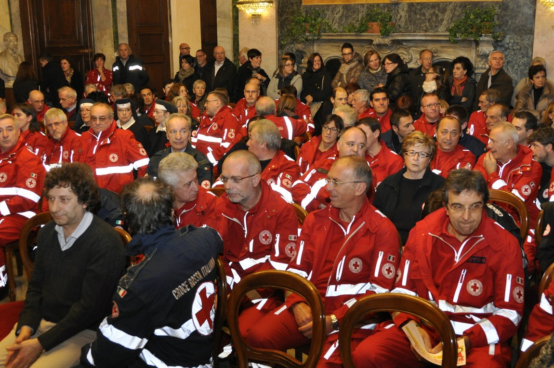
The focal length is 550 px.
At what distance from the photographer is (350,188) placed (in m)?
2.97

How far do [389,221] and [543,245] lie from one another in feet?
3.27

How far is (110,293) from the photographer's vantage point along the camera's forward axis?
2.78 m

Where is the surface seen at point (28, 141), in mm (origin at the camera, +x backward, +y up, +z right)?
(-5496, 408, -2389)

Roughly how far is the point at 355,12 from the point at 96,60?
5335 mm

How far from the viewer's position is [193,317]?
238 cm

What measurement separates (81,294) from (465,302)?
189cm

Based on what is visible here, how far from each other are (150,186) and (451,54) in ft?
26.8

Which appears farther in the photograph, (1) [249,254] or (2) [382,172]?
(2) [382,172]

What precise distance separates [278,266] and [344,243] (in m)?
0.49

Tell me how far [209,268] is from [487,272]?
4.34ft

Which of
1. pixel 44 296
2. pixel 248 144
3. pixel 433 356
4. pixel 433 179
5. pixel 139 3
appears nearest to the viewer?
pixel 433 356

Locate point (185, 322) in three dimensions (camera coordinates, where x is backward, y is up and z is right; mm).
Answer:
(-2354, -587, -385)

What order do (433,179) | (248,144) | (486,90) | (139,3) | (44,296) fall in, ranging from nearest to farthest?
(44,296) < (433,179) < (248,144) < (486,90) < (139,3)

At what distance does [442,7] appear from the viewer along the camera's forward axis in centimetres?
963

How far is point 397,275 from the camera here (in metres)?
2.91

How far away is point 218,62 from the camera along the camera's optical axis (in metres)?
10.9

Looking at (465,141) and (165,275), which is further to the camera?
(465,141)

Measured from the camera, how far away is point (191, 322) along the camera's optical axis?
2369 millimetres

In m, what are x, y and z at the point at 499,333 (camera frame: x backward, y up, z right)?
(-2.46, -0.69, 1.02)

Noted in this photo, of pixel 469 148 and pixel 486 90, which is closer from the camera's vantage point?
pixel 469 148

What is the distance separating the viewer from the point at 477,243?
8.63 ft

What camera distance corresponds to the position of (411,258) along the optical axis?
2.81 metres
